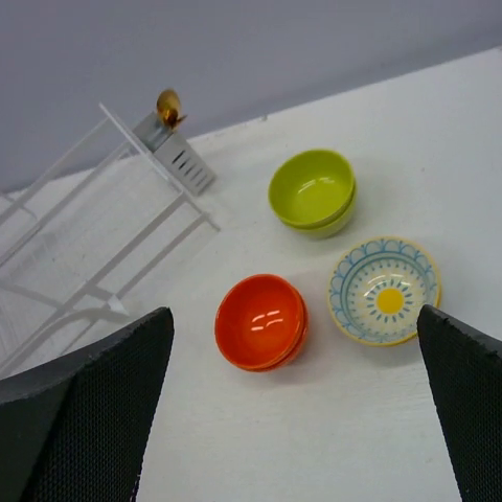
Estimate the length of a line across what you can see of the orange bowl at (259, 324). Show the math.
True size: about 11.3 cm
Opposite edges: (229, 361), (289, 283)
Apparent size = sqrt((289 - 229)^2 + (361 - 283)^2) = 98 px
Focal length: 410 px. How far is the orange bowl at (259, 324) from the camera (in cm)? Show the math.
Distance from the camera = focal length * true size / apparent size = 410 * 11.3 / 98 = 47.3 cm
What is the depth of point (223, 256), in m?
0.611
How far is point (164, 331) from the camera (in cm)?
14.0
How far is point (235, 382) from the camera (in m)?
0.519
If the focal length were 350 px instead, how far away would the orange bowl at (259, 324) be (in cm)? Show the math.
Distance from the camera = focal length * true size / apparent size = 350 * 11.3 / 98 = 40.4 cm
